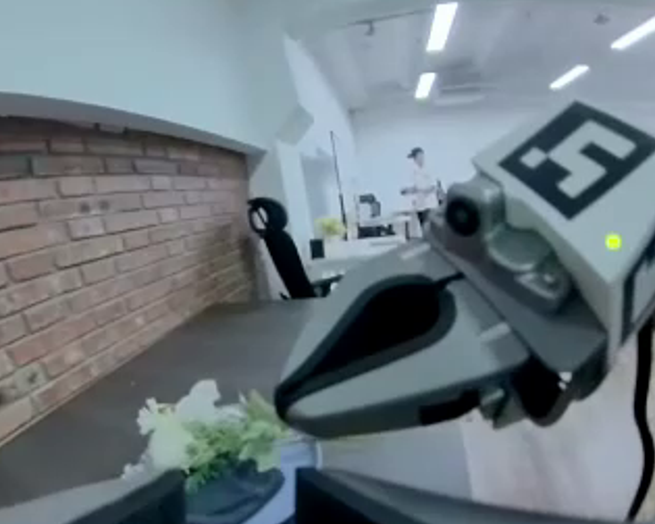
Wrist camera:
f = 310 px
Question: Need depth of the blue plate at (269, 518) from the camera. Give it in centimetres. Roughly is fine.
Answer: 28 centimetres

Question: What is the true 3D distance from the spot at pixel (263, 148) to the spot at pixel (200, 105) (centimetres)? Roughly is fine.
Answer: 58 centimetres

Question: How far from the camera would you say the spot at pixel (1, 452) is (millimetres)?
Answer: 314 millimetres

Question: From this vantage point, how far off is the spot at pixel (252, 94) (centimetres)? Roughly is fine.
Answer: 164 centimetres

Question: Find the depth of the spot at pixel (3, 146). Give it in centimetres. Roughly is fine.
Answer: 45 centimetres

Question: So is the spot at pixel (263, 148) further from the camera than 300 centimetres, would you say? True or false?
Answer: False

